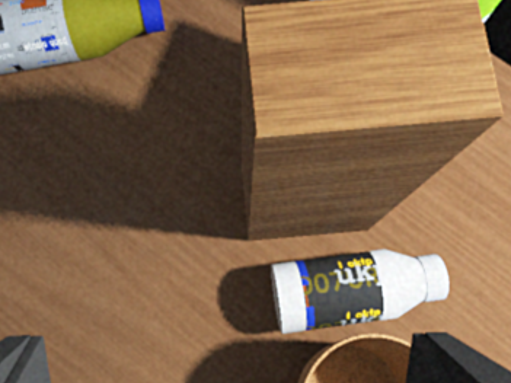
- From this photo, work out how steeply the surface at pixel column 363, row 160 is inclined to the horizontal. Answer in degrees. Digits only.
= 90
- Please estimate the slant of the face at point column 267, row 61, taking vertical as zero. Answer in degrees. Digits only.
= 90
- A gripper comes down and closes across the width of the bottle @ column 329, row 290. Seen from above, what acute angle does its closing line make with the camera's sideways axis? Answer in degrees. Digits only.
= 77
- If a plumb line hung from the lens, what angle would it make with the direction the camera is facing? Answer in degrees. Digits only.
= 15
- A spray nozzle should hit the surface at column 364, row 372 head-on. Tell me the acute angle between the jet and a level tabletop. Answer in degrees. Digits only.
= 90
